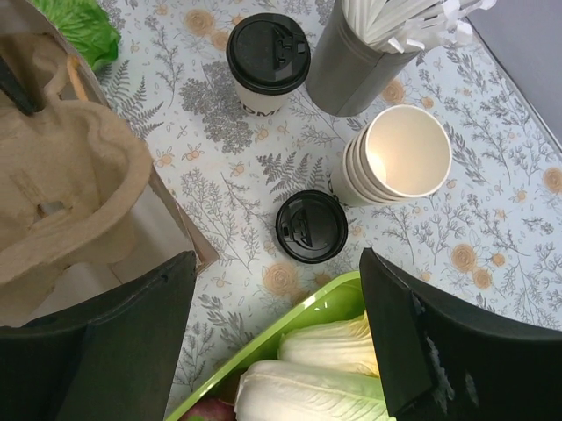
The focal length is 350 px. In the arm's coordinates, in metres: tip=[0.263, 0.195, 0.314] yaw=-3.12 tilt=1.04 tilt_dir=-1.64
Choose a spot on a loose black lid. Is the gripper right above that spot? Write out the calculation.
Loose black lid: pixel (312, 226)
Where the gripper would land: (245, 265)
Gap right in the image: about 0.083 m
Gap up in the image: about 0.049 m
Image right, in the arm's axes = (cos(yaw), sin(yaw)) = (cos(-3.12), sin(-3.12)) = (-1.000, -0.022)
Image up, in the arm's axes = (-sin(yaw), cos(yaw)) = (0.022, -1.000)
Move = gap right * image right + gap up * image up = 0.083 * (-1.000, -0.022) + 0.049 * (0.022, -1.000) = (-0.082, -0.051) m
Goal = tip + move = (0.263, 0.195) + (-0.082, -0.051) = (0.181, 0.144) m
Distance to move = sqrt((-0.082)^2 + (-0.051)^2) = 0.097 m
Lined up (within 0.02 m)? 0.097 >= 0.02, so no
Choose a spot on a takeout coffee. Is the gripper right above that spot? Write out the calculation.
Takeout coffee: pixel (268, 57)
Where the gripper would land: (245, 265)
Gap right in the image: about 0.014 m
Gap up in the image: about 0.211 m
Image right, in the arm's axes = (cos(yaw), sin(yaw)) = (cos(-3.12), sin(-3.12)) = (-1.000, -0.022)
Image up, in the arm's axes = (-sin(yaw), cos(yaw)) = (0.022, -1.000)
Move = gap right * image right + gap up * image up = 0.014 * (-1.000, -0.022) + 0.211 * (0.022, -1.000) = (-0.009, -0.211) m
Goal = tip + move = (0.263, 0.195) + (-0.009, -0.211) = (0.254, -0.016) m
Distance to move = sqrt((-0.009)^2 + (-0.211)^2) = 0.211 m
Lined up (within 0.02 m)? 0.211 >= 0.02, so no
